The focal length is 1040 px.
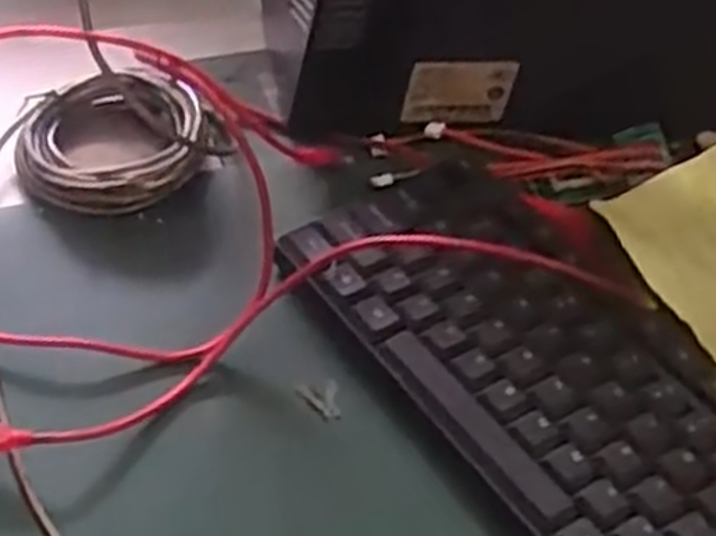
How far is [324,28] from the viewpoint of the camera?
0.564 metres

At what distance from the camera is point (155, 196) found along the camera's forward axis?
1.767ft

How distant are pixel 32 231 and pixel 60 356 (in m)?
0.092

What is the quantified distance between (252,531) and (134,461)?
2.31 inches

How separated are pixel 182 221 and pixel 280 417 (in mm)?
130

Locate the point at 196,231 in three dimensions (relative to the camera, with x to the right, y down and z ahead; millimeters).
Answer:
(-85, -19, 542)

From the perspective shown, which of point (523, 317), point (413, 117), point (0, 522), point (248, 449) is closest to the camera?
point (0, 522)

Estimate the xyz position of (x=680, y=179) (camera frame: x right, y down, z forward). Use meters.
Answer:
(0.159, -0.045, 0.594)

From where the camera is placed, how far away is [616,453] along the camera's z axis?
1.519 feet

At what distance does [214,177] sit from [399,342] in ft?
0.485

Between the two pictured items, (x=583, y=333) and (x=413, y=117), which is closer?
(x=583, y=333)

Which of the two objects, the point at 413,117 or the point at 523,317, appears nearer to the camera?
the point at 523,317

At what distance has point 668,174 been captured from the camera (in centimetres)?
59.6

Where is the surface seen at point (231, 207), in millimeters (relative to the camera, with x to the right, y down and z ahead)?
(-67, -32, 548)

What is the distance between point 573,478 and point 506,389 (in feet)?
0.155

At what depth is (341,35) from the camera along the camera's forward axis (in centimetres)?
56.8

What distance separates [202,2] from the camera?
76.0 centimetres

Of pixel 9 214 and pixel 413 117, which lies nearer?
pixel 9 214

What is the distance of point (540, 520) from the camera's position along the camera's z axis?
1.435 ft

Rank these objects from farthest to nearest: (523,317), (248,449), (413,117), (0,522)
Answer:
(413,117)
(523,317)
(248,449)
(0,522)

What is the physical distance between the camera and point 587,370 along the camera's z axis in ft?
1.612

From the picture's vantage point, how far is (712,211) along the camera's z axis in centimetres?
58.0

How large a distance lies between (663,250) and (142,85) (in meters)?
0.284
